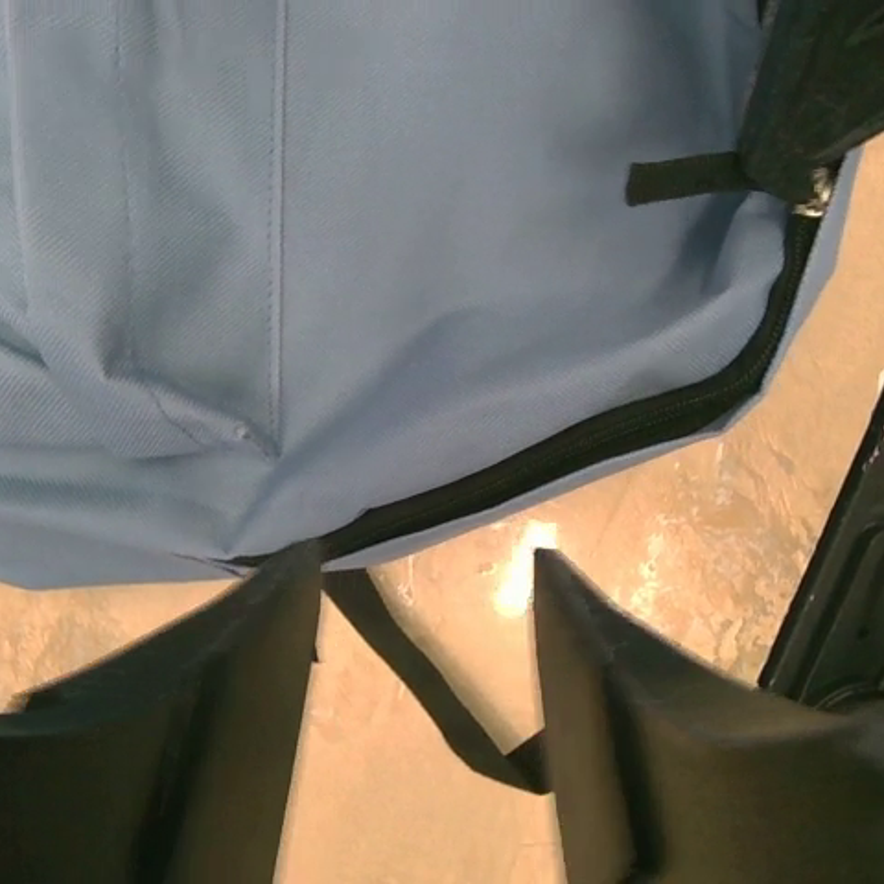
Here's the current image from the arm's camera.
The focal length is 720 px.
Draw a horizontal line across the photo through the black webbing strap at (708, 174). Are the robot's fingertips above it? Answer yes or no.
No
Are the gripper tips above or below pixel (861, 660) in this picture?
Above
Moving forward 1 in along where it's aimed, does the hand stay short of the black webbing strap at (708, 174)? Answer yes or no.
Yes
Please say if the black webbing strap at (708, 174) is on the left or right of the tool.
right
